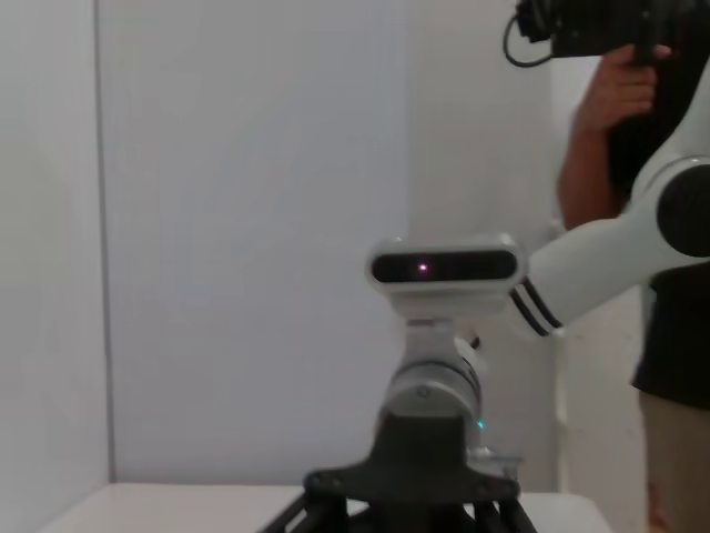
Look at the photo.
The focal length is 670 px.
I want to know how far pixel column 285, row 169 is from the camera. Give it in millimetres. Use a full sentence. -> From where the picture was taken, pixel column 285, row 169 is about 849 millimetres away.
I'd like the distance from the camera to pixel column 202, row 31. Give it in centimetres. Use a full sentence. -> The z-distance from the camera to pixel column 202, row 31 is 84.4 centimetres.
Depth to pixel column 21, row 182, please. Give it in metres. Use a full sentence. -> From the viewpoint of this photo, pixel column 21, row 182 is 0.684 metres away.
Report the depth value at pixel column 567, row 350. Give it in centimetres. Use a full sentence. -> The range from the camera to pixel column 567, row 350 is 174.4 centimetres.
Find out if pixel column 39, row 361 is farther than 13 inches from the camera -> yes
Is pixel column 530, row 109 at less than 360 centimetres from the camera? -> yes
